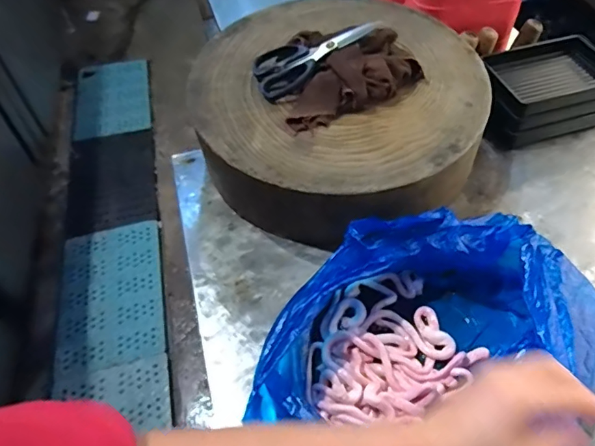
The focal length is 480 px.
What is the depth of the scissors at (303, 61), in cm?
63.4
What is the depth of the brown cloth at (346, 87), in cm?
63.1
